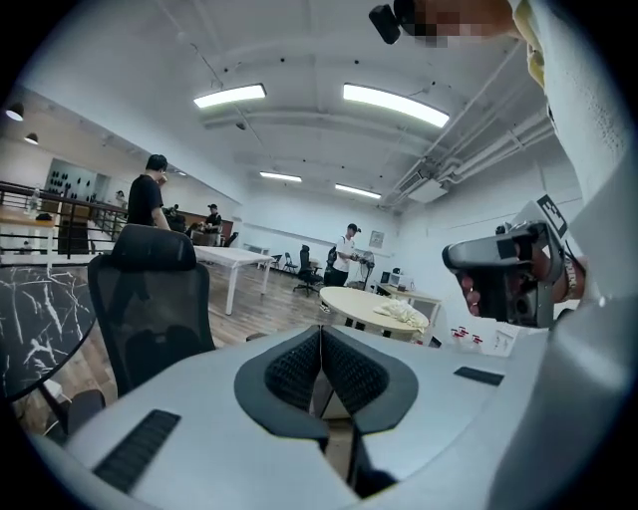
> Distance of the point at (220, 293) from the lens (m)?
2.464 meters
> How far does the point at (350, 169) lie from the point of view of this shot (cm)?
405.3 centimeters
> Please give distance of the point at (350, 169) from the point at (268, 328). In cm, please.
440.3 centimeters
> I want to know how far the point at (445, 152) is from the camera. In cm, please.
210.0 centimeters
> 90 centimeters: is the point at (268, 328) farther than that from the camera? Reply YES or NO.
YES
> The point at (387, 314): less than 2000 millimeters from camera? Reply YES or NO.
YES
